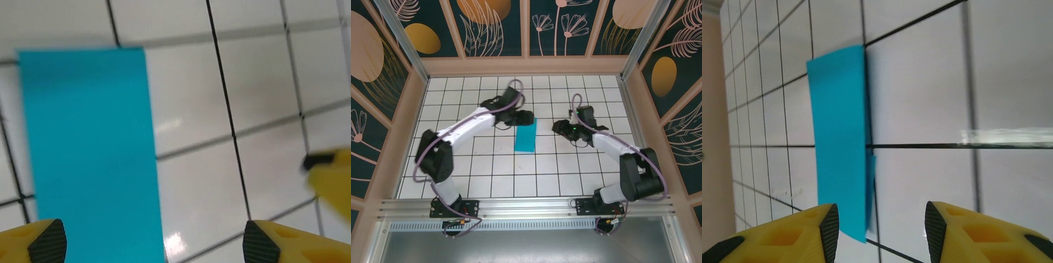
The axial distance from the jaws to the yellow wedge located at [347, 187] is 0.058 m.
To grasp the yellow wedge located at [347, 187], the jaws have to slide right.
